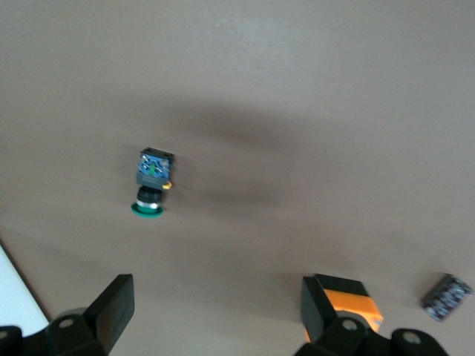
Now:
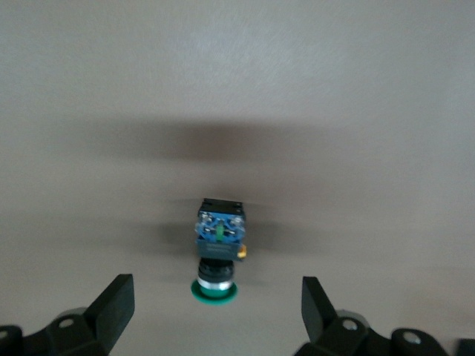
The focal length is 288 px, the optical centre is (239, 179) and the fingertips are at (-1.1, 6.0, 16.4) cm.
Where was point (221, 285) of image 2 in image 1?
[151, 205]
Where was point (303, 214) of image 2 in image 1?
[219, 170]
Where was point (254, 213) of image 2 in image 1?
[181, 163]
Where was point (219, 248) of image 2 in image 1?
[150, 180]
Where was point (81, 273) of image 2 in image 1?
[54, 185]
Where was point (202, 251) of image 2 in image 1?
[139, 180]
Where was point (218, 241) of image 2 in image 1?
[150, 175]
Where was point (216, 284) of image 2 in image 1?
[147, 204]
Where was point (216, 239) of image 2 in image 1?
[149, 173]
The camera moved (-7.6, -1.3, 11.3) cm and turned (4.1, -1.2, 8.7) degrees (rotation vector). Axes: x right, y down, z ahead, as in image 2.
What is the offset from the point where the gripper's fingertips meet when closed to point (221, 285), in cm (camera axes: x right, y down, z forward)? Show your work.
Match in image 1: (151, 205)
Lens distortion: small
Corrected for the turn = (151, 205) rotated by (-4.1, 1.2, -8.7) degrees = (163, 238)
Parallax in x = 163 - 221 = -58 px
Pixels from centre = 163 - 239 = -76 px
Depth = (focal length * move right - pixels from centre * move ahead) / parallax = (288 * (-7.6) - (-76) * 11.3) / (-58) = (-2188.8 - (-858.8)) / (-58) = -1330 / (-58) = 22.9 cm
Right of the camera = (x - centre x) * depth / focal length = (221 - 239) * 22.9 / 288 = -1.4 cm
Down from the camera = (y - centre y) * depth / focal length = (285 - 179) * 22.9 / 288 = 8.4 cm
From the fingertips = (right, down, depth) - fingertips = (-1.4, 8.4, 22.9) - (-1.1, 6.0, 16.4) = (-0.3, 2.4, 6.5) cm
If I closed now, would that point be between the fingertips? no
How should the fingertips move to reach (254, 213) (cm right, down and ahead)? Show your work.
Match in image 1: (181, 163)
Lens distortion: small
Corrected for the turn = (181, 163) rotated by (-4.1, 1.2, -8.7) degrees = (187, 192)
Parallax in x = 187 - 254 = -67 px
Pixels from centre = 187 - 239 = -52 px
Depth = (focal length * move right - pixels from centre * move ahead) / parallax = (288 * (-7.6) - (-52) * 11.3) / (-67) = (-2188.8 - (-587.6)) / (-67) = -1601.2 / (-67) = 23.9 cm
Right of the camera = (x - centre x) * depth / focal length = (254 - 239) * 23.9 / 288 = 1.2 cm
Down from the camera = (y - centre y) * depth / focal length = (213 - 179) * 23.9 / 288 = 2.8 cm
From the fingertips = (right, down, depth) - fingertips = (1.2, 2.8, 23.9) - (-1.1, 6.0, 16.4) = (2.3, -3.2, 7.5) cm
If I closed now, would that point be between the fingertips? no
